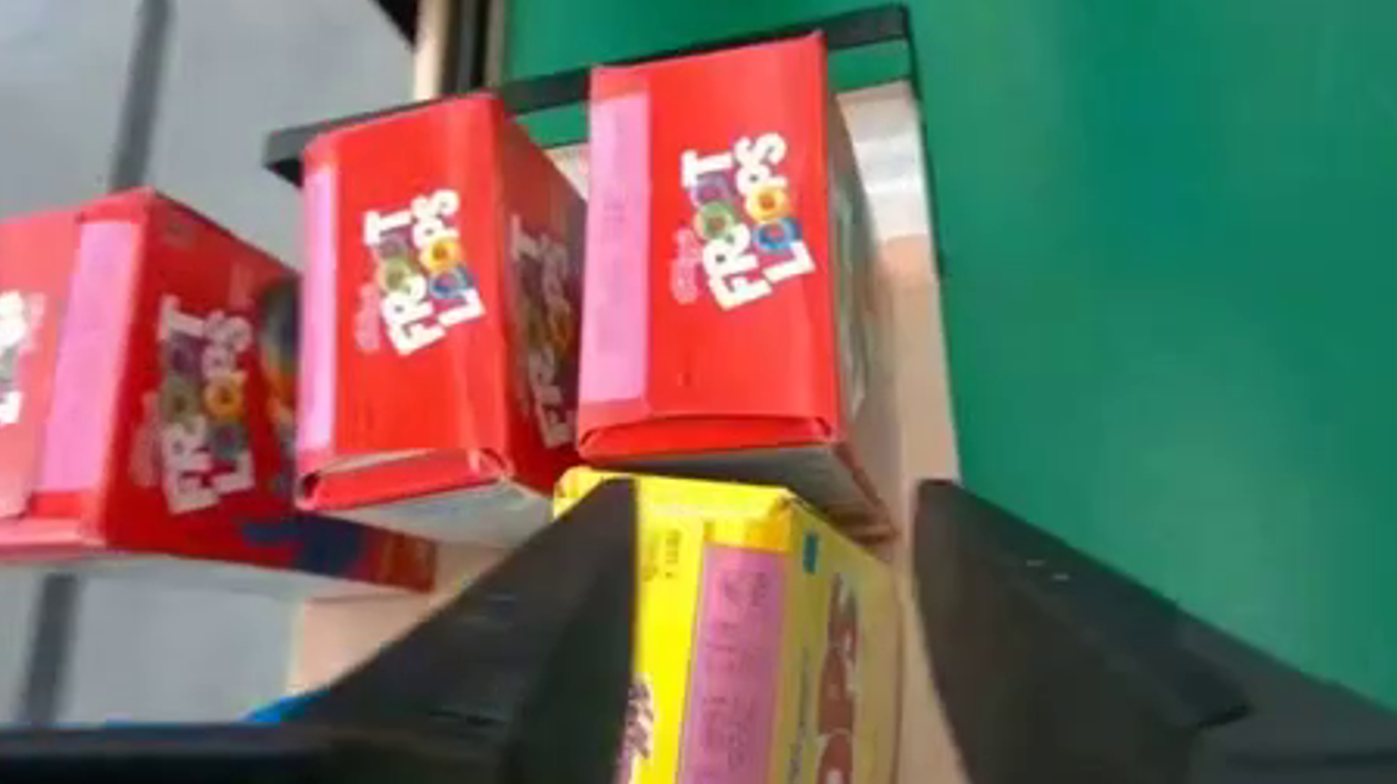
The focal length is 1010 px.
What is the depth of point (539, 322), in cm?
18.8
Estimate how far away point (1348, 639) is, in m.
0.347
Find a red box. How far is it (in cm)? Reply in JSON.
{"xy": [122, 434], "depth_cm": 19.0}
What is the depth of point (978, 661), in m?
0.087
